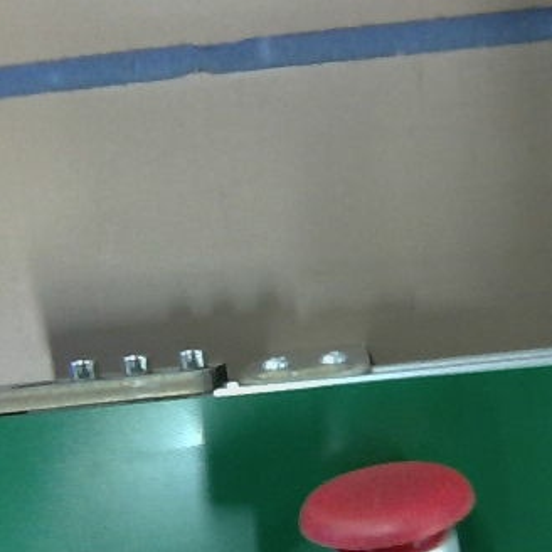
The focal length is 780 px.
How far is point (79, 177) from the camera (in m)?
0.26
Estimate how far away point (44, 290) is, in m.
0.26
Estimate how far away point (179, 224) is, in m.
0.26
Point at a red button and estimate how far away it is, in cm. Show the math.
Location: (394, 510)
Edge pixels: (299, 523), (473, 498)
Apparent span = √((473 - 299)² + (523 - 498)²) = 176 px
True span ≈ 4.1 cm
Depth = focal length · true span / apparent span = 780 · 4.1 / 176 = 18.2 cm
